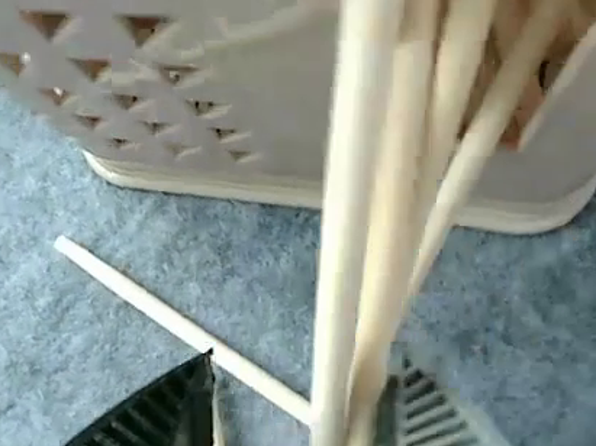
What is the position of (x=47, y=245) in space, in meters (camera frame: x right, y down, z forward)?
(-0.077, 0.007, 0.195)

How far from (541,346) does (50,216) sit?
144 mm

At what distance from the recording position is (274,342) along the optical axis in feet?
0.582

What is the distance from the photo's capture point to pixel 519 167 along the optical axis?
144 millimetres

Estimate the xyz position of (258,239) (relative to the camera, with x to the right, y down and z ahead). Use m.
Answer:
(-0.011, 0.005, 0.186)

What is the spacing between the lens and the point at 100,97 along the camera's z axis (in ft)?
0.449

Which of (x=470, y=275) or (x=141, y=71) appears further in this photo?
(x=470, y=275)

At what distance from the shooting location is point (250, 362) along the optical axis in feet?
0.578

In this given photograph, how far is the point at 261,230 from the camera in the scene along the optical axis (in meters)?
0.186

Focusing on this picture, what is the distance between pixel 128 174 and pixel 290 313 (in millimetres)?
63

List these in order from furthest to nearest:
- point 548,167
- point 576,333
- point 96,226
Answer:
point 96,226, point 576,333, point 548,167

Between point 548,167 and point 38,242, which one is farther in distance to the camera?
point 38,242

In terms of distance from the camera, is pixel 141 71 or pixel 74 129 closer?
pixel 141 71

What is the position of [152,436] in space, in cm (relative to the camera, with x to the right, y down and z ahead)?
(-2.4, 3.5, 10.4)

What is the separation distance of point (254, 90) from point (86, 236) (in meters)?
0.095

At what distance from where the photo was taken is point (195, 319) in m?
0.183

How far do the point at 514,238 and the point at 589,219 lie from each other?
1.9 centimetres

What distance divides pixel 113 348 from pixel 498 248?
0.109 m

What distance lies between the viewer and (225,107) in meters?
0.133

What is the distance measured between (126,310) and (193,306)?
20 millimetres

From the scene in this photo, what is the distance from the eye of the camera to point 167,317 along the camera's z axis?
18.3 cm

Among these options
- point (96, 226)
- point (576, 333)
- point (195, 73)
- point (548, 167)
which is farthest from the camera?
point (96, 226)

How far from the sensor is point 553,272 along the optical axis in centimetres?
17.2
